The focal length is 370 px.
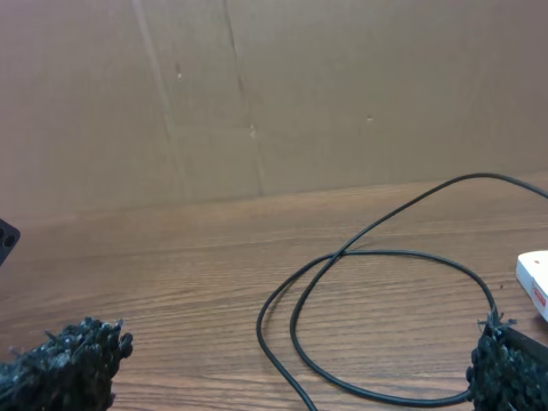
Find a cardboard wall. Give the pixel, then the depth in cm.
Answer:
(280,93), 59.2 cm

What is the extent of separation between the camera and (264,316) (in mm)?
380

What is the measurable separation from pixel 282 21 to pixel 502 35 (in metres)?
0.315

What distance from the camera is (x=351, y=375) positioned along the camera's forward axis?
297 millimetres

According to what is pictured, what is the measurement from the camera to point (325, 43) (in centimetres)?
54.8

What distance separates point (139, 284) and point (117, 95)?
34.6cm

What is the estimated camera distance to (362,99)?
1.870ft

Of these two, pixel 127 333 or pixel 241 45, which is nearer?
pixel 127 333

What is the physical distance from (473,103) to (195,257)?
46.7 centimetres

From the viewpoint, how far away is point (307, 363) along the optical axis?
12.35 inches

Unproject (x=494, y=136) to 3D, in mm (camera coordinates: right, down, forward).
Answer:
(345, -108, 552)

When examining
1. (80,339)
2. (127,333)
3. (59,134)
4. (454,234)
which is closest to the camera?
(80,339)

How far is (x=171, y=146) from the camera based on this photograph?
668 mm

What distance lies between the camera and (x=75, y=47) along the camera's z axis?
2.053ft

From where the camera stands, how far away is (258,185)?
66.6 cm

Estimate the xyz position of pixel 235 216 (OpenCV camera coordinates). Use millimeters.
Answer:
(-61, 18, 610)

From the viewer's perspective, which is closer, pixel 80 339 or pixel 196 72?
pixel 80 339

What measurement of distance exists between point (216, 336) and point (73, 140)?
51.4 cm
